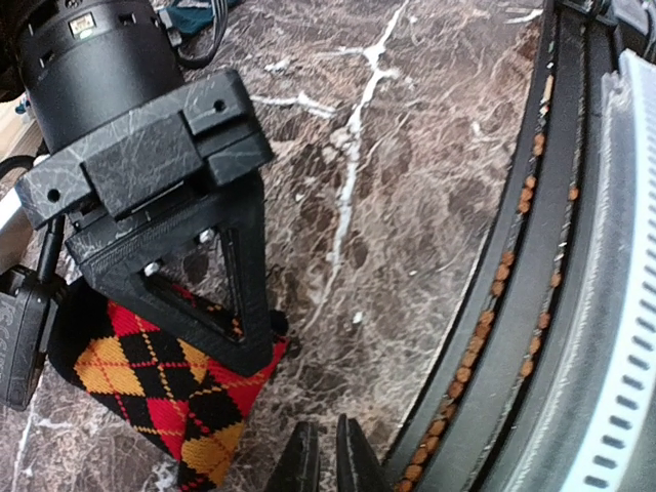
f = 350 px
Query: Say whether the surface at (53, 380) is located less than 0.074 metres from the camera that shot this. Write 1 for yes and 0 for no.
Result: 0
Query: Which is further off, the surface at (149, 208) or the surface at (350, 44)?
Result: The surface at (350, 44).
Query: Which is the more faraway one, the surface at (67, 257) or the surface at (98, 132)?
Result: The surface at (67, 257).
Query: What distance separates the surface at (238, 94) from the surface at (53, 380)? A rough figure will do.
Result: Approximately 0.21 metres.
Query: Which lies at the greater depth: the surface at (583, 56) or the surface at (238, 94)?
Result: The surface at (583, 56).
